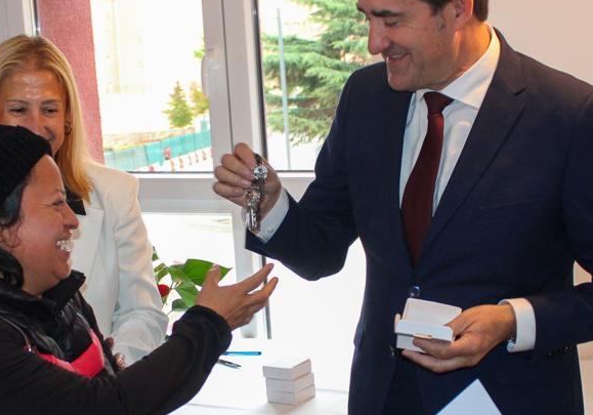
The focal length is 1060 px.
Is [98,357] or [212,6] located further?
[212,6]

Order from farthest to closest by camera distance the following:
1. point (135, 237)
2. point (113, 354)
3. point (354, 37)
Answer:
point (354, 37) → point (135, 237) → point (113, 354)

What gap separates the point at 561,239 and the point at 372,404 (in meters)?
0.47

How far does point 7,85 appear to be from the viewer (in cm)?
223

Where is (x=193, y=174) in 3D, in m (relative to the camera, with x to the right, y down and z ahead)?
(-0.37, -0.12, 3.83)

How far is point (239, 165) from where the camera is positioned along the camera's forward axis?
6.73 ft

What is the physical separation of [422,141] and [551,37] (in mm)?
1236

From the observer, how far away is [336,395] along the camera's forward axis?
303 centimetres

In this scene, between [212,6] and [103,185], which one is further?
[212,6]

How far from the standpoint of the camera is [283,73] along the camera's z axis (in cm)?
364

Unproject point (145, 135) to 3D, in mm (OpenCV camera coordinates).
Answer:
(-564, -267, 3977)

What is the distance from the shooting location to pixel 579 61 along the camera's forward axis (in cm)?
309

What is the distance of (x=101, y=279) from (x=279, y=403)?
0.88m

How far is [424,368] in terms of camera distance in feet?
6.43

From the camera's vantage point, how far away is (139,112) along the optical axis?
398 cm

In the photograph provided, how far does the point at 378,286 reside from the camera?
6.65 ft

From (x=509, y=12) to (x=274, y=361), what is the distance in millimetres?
1222

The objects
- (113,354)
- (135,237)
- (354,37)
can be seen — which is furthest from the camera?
(354,37)

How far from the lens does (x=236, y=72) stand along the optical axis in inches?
144

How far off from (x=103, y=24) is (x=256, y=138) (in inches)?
31.2

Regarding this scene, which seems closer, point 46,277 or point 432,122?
point 46,277

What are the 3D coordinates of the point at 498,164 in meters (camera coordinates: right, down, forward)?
(0.36, -0.08, 1.90)

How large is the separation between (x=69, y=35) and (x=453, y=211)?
100 inches
